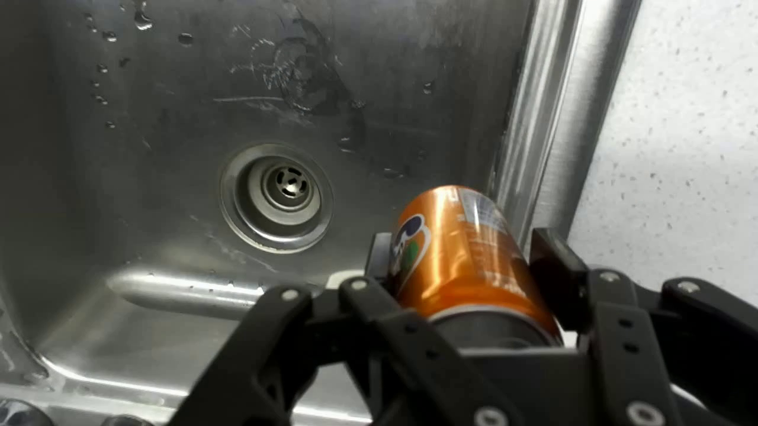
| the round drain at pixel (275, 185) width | 109 millimeters |
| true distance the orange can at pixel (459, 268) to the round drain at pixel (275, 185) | 318 millimeters |
